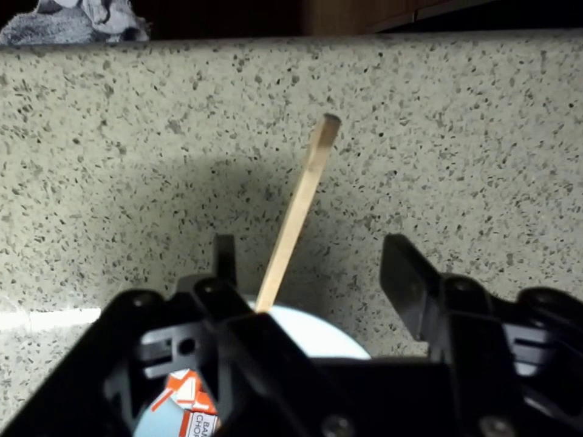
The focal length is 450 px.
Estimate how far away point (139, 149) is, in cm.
25.8
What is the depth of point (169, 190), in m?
0.267
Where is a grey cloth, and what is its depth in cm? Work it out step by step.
Location: (68, 22)
Endpoints: (8, 23), (143, 19)
Size in pixels = sqrt((143 - 8)^2 + (23 - 19)^2) = 135 px
True size ≈ 9.5 cm
Depth = focal length * true size / size in pixels = 450 * 9.5 / 135 = 31.7 cm
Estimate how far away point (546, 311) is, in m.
0.112
